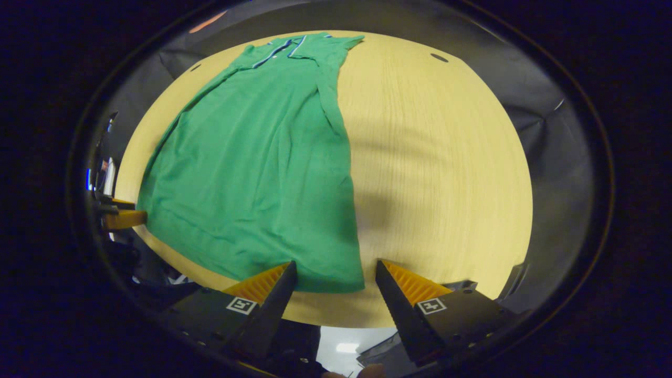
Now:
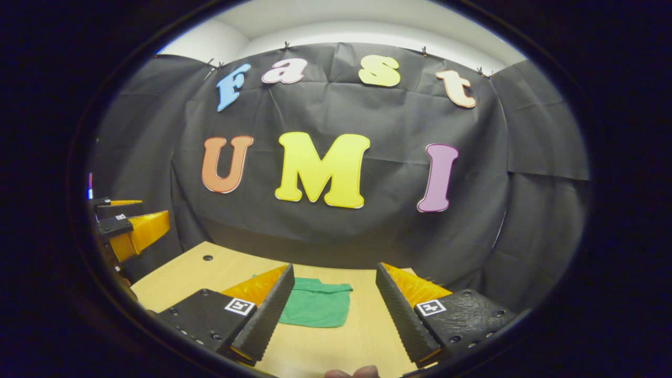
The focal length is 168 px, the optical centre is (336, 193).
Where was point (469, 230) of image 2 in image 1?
hidden
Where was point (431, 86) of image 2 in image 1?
hidden
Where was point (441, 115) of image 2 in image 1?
hidden
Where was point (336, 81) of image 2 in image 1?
hidden
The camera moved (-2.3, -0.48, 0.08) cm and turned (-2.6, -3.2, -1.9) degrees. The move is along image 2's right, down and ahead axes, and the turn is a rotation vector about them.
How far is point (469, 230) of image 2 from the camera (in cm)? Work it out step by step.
Same point in image 1: hidden, so can't triangulate
Depth by eye ≈ 47.7 cm
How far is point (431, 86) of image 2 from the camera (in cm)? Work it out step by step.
Same point in image 1: hidden, so can't triangulate
Depth by eye ≈ 41.4 cm
